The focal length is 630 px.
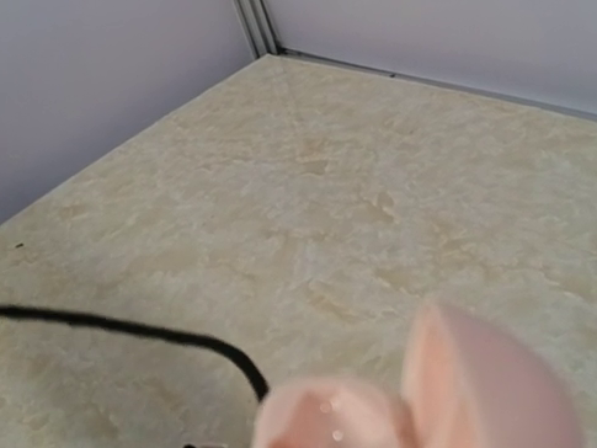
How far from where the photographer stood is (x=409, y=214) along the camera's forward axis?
0.559 m

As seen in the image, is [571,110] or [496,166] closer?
[496,166]

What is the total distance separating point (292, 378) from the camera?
1.481ft

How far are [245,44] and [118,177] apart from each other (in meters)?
0.360

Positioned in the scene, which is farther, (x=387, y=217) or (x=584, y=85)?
(x=584, y=85)

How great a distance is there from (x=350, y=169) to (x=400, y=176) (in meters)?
0.061

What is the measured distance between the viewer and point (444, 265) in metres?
0.495

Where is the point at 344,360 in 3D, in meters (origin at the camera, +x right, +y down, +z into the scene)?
(0.033, 0.099, 0.451)

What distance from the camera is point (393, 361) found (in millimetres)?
436

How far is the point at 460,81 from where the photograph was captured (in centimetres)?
75.3

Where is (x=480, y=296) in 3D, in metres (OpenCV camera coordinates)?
(0.136, 0.054, 0.458)

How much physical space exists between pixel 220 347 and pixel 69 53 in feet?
1.777

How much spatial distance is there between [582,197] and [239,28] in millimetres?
673

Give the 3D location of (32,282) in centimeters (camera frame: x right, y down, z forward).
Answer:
(-29.2, 6.4, 66.0)

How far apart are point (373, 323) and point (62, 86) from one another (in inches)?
23.70

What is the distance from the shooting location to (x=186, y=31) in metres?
0.943

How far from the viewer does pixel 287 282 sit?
53.6 centimetres

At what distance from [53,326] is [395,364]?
34.2 cm

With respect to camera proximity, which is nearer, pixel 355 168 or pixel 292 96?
pixel 355 168

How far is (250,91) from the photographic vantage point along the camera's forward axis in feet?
2.911

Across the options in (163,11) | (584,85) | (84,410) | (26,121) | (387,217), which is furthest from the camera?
(163,11)

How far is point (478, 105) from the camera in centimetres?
67.3

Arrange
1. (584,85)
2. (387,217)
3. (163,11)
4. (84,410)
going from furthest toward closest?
(163,11)
(584,85)
(387,217)
(84,410)
